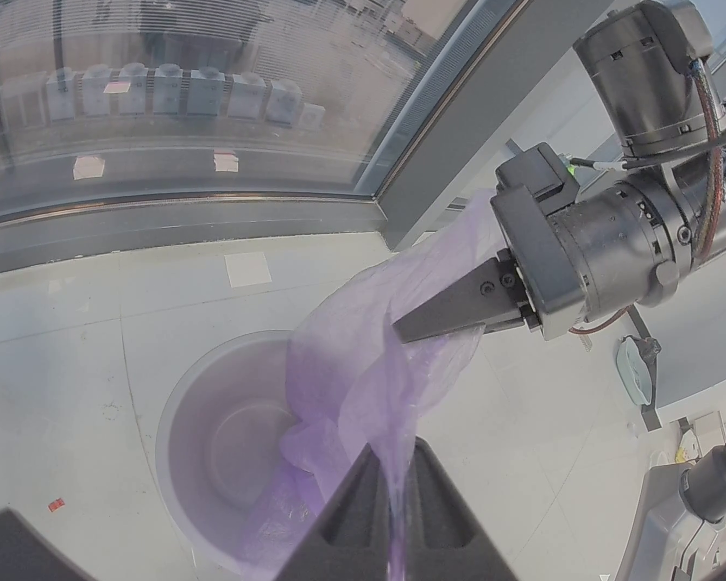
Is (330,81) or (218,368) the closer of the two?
(218,368)

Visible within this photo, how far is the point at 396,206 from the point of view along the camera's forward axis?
0.734m

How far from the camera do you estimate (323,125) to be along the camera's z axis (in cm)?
53.2

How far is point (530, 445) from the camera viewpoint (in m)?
0.645

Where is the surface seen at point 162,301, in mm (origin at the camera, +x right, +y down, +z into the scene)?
(-363, 19, 454)

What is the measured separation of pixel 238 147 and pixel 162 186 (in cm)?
17.2

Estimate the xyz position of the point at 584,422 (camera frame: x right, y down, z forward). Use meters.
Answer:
(0.847, 0.513, 0.831)

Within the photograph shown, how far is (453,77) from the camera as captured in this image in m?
0.512

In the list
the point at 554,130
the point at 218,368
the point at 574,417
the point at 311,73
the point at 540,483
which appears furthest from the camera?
the point at 554,130

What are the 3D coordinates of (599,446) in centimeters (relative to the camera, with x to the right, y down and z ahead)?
(93.3, 62.8, 80.5)

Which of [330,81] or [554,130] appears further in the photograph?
[554,130]

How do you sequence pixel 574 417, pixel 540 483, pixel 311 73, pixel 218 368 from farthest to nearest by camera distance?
pixel 574 417 → pixel 540 483 → pixel 311 73 → pixel 218 368

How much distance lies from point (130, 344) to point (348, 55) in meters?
0.615

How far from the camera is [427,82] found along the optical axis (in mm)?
513

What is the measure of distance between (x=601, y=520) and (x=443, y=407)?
2.858ft

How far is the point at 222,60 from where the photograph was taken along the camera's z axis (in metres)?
0.341

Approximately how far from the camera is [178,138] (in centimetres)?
42.1

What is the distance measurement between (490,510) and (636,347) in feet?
6.221

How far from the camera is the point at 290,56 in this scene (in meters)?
0.383

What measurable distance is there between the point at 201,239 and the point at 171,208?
9.0 cm

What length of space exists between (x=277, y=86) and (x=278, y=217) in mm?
279

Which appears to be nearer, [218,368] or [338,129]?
[218,368]

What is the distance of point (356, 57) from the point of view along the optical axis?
42.2 centimetres
